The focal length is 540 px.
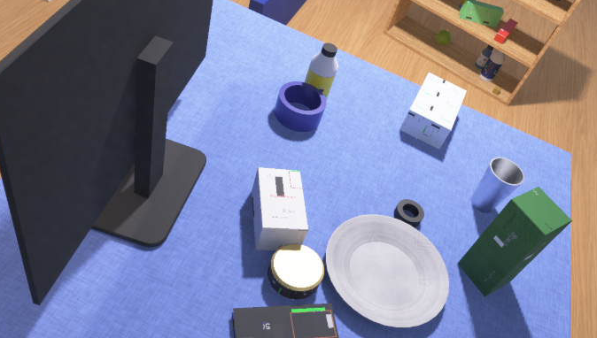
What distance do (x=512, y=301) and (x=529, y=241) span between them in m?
0.168

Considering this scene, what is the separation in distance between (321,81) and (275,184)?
0.306 meters

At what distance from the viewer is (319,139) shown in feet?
3.571

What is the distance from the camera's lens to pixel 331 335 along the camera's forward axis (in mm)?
792

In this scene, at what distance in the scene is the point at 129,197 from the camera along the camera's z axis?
2.878 ft

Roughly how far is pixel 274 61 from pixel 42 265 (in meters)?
0.728

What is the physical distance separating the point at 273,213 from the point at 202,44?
353 mm

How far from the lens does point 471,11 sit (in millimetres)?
2445

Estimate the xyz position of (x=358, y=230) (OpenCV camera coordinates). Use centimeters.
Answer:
(10.4, 10.7, 93.7)

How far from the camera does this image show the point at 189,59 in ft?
3.090

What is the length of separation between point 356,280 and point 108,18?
0.539 metres

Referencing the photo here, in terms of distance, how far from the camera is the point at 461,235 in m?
1.005

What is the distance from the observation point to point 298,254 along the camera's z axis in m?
0.849

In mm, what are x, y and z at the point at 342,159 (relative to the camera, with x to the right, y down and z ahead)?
(87, -18, 1065)

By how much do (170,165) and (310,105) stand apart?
1.109 ft

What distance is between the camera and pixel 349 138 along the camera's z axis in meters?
1.112

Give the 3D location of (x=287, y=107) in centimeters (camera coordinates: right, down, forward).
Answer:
(-2.1, -11.9, 105.7)

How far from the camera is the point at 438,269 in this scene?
3.003 ft
